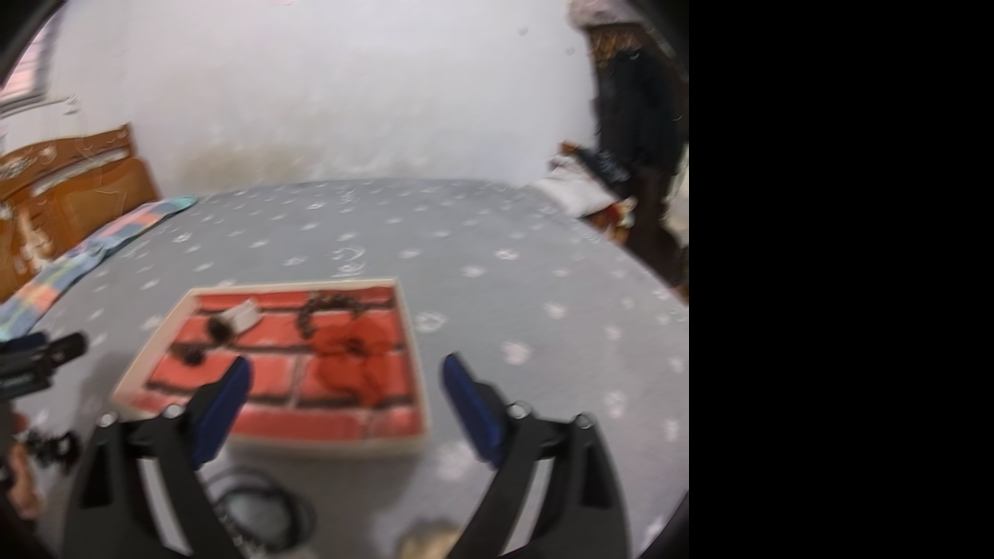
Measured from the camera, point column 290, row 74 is 1008 millimeters away.
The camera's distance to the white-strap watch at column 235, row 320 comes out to 308 millimeters.
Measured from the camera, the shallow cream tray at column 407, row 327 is 279 millimeters away.
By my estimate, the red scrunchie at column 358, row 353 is 249 millimeters from the camera.
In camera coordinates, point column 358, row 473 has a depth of 173 millimeters.
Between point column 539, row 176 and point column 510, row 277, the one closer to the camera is point column 510, row 277.
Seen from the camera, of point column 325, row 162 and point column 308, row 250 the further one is point column 325, row 162.
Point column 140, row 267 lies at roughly 567 millimeters from the camera.
